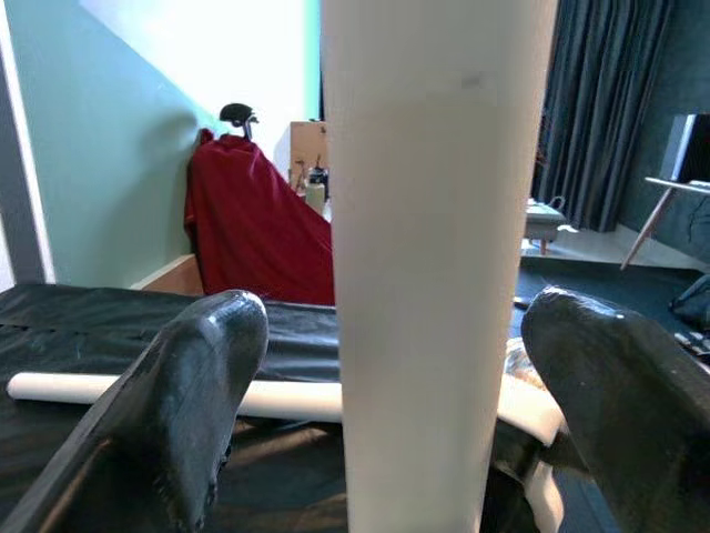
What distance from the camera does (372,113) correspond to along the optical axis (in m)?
0.067

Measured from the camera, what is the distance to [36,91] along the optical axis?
0.850 m

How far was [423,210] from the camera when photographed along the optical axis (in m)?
0.069

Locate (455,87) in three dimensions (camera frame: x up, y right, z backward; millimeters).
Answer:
(24, 13, -61)

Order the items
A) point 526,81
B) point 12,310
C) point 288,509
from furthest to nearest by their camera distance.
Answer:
point 12,310
point 288,509
point 526,81

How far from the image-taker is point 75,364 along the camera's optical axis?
1.842 feet

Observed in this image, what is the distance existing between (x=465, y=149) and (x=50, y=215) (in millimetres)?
1058

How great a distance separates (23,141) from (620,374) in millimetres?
1007

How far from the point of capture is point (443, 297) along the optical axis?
2.95 inches

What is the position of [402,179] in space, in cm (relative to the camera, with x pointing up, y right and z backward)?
(1.3, 0.7, -6.8)

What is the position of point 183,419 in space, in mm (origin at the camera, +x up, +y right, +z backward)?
(-22, -25, -64)

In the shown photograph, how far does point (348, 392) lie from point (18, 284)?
0.940m

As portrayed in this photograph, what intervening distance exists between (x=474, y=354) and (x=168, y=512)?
0.172ft

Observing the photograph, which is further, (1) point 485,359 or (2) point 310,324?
(2) point 310,324

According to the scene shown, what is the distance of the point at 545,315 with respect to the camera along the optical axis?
9.3 centimetres

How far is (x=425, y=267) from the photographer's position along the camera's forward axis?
7.3cm

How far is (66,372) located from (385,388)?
593 millimetres

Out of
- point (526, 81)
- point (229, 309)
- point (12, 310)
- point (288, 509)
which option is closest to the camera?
point (526, 81)

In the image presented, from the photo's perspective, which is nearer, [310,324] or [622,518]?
[622,518]

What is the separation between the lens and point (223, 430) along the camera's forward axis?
0.079m

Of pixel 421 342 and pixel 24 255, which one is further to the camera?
pixel 24 255

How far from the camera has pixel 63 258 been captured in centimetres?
93.8

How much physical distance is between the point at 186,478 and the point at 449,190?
2.25 inches
